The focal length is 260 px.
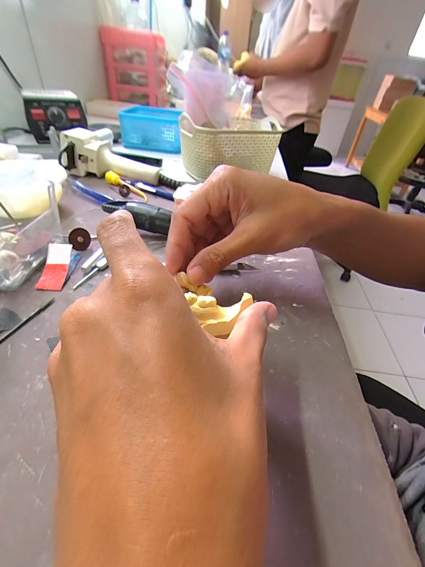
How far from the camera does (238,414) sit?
0.084 m

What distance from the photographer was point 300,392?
0.171 m

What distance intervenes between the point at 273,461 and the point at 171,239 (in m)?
0.152

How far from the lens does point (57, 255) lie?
0.780 feet

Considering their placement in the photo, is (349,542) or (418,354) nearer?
(349,542)

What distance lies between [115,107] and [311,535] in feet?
3.462

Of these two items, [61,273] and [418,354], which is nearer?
[61,273]

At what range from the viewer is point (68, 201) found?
35.3 cm

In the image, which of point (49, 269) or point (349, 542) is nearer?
point (349, 542)

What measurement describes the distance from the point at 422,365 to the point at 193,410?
1.404 m

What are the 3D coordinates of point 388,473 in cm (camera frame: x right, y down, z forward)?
(9.5, 10.3, 13.9)

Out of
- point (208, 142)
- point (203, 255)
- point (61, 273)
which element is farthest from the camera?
point (208, 142)

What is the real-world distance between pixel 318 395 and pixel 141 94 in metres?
1.135

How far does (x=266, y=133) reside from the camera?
42.9 cm

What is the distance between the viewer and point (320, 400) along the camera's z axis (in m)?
0.168

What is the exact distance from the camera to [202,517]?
2.33 inches

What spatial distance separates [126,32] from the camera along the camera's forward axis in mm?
844

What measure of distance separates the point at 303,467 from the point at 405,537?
5.0 centimetres

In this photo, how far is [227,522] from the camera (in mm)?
61

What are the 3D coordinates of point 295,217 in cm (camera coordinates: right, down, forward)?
(5.9, -4.7, 18.8)

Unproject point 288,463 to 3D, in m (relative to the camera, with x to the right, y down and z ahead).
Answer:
(0.041, 0.097, 0.138)

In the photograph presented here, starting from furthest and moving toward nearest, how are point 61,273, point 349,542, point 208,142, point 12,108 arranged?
1. point 12,108
2. point 208,142
3. point 61,273
4. point 349,542

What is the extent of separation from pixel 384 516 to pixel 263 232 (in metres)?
0.169
